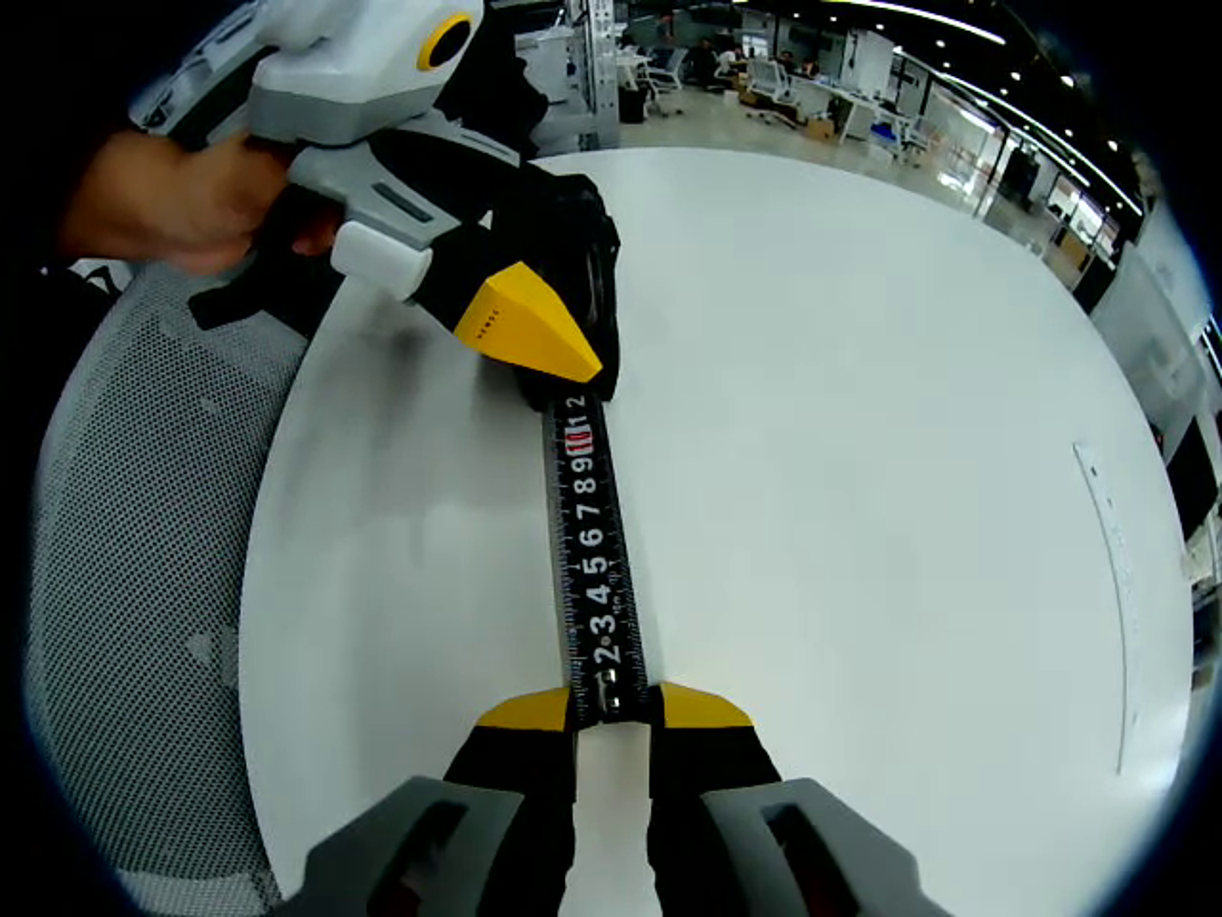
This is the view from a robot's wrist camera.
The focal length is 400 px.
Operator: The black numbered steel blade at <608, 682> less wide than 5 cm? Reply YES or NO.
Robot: YES
